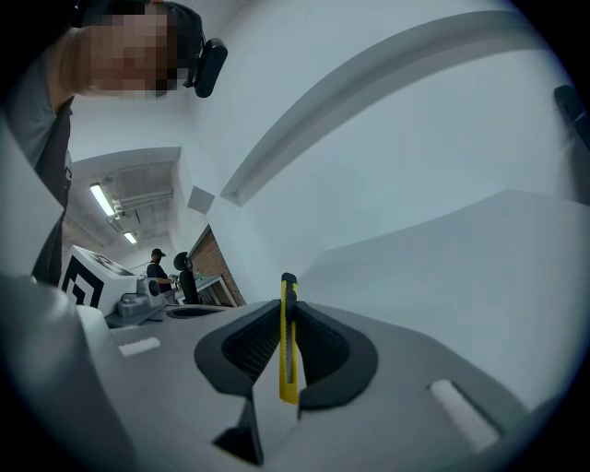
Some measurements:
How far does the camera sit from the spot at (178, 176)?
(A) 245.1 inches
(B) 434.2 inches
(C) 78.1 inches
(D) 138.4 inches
C
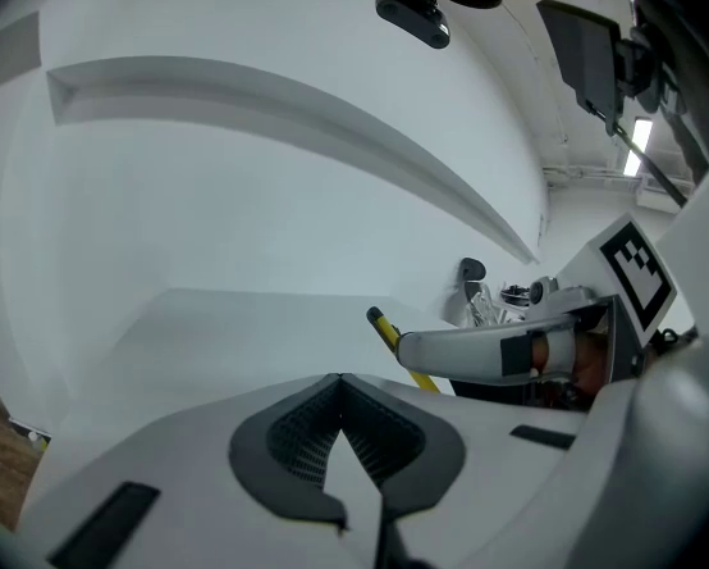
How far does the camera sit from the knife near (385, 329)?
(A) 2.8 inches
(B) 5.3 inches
B
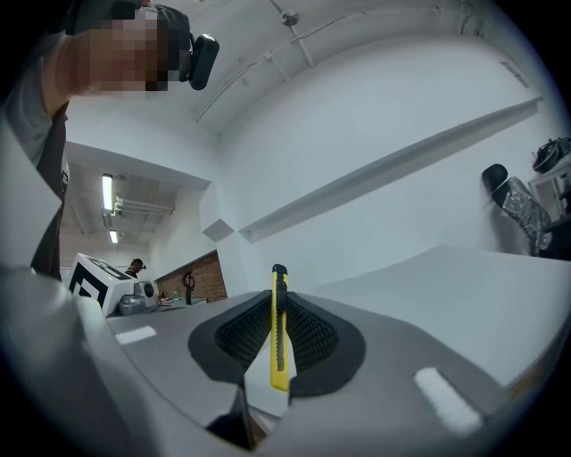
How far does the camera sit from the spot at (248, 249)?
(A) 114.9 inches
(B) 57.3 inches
B
